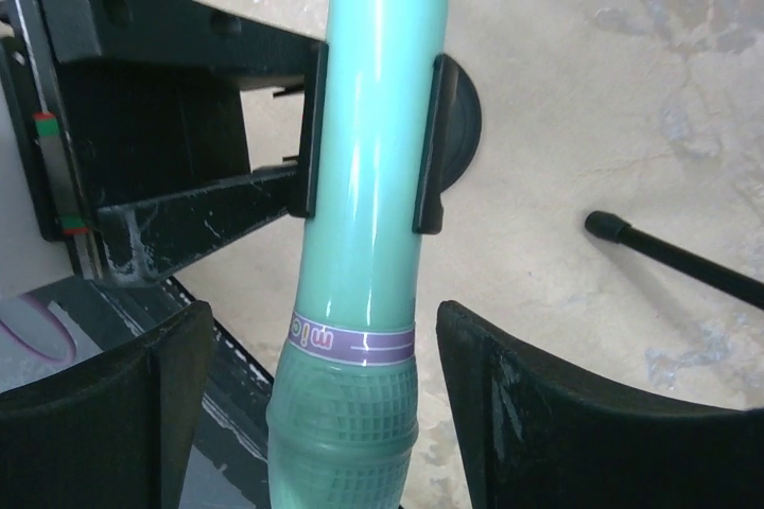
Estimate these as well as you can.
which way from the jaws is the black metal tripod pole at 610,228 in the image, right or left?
right
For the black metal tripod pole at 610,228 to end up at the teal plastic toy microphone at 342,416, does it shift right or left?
left
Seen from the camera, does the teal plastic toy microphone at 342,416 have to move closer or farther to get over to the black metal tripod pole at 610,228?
farther
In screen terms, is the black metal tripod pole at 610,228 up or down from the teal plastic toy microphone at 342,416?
up
